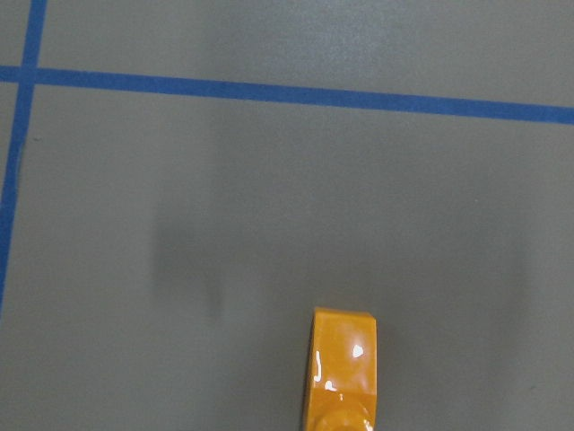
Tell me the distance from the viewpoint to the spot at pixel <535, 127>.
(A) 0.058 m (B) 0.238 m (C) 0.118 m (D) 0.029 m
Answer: B
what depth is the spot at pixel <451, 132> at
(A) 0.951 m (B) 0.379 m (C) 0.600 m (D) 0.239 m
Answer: D
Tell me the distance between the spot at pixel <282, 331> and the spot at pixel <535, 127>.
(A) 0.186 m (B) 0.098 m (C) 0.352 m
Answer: A
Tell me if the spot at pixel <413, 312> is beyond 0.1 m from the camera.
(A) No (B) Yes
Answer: B
